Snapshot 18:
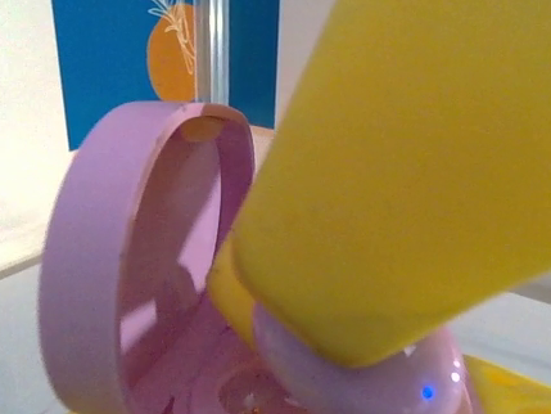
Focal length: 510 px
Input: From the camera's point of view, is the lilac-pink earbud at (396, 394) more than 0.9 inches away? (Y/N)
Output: Y
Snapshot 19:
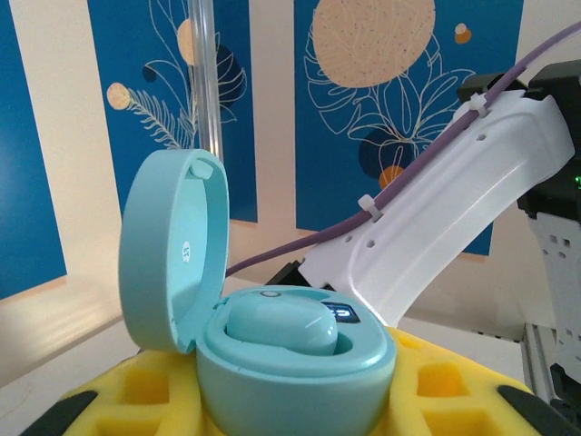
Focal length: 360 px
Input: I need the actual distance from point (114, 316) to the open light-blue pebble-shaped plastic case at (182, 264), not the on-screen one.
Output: Just about 29.8 inches.
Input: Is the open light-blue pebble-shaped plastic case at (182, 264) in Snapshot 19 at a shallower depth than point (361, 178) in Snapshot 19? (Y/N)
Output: Y
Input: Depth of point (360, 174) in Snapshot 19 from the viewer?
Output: 30.1 inches.
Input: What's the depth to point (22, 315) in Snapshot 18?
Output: The camera is 22.5 inches from point (22, 315) in Snapshot 18.
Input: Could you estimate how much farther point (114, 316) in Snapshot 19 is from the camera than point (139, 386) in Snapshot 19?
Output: 26.0 inches farther.
